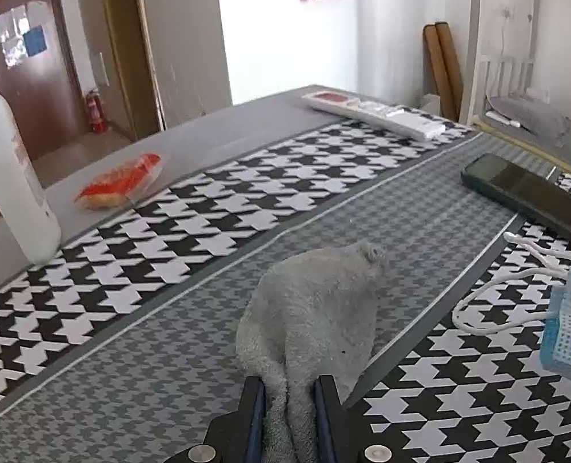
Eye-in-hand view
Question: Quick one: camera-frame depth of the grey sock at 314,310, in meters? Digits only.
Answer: 0.132

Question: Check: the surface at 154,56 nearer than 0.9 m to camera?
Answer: No.

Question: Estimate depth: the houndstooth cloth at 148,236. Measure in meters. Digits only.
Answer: 0.240

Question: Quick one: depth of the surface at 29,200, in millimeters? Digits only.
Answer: 215

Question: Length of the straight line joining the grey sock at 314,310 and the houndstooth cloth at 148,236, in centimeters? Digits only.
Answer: 15.6

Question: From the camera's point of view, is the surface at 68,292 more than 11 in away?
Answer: No.

